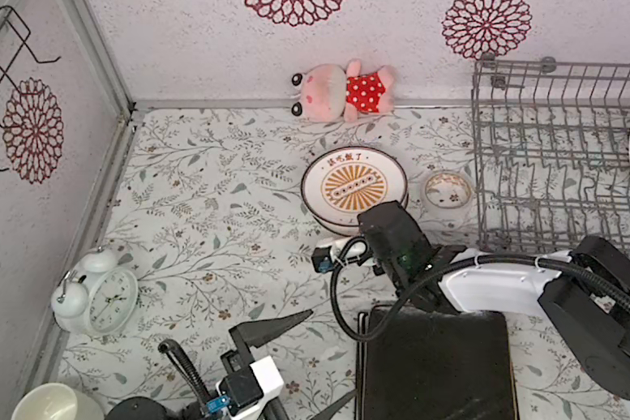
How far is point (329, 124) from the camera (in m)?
1.202
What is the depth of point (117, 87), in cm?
121.4
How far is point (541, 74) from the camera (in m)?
1.199
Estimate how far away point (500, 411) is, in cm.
80.6
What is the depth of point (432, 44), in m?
1.182
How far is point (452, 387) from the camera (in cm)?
82.1
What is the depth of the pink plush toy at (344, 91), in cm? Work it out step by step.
Actual size ≈ 19.7 cm
Endpoints: (293, 91), (394, 91)
Apparent size = 394 - 293 = 101 px
Focal length ≈ 600 px
Distance from the camera = focal length × actual size / apparent size = 600 × 19.7 / 101 = 117.0 cm
